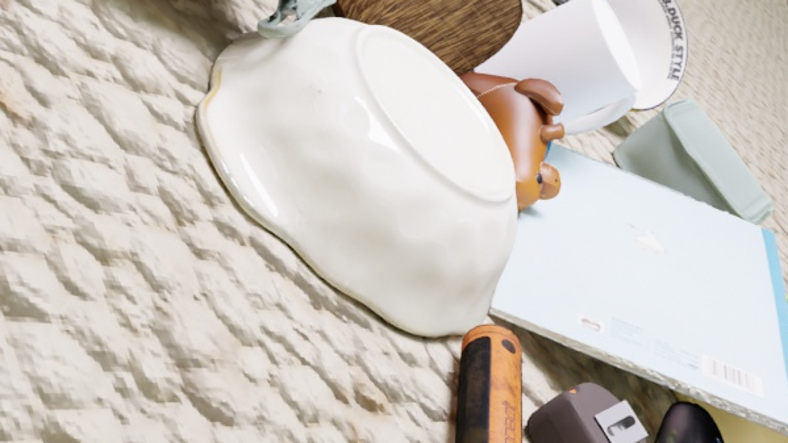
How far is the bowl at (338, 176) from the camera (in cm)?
60.0
